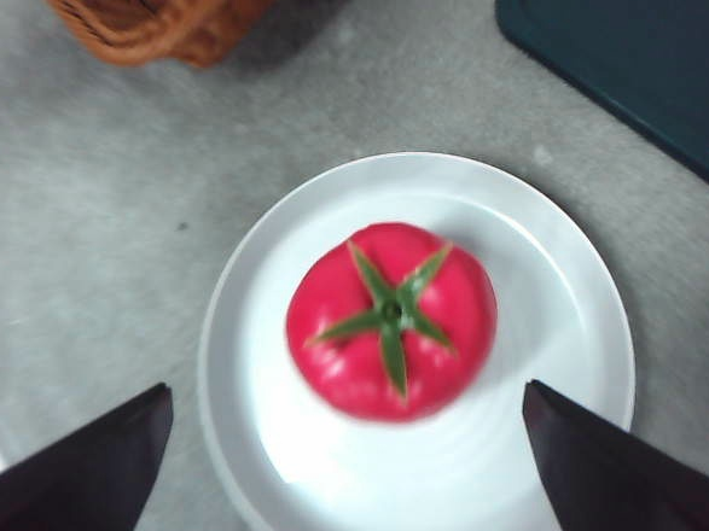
measured fingertip distance to the tomato:
7.0 centimeters
measured fingertip distance to the plate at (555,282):
14.2 centimeters
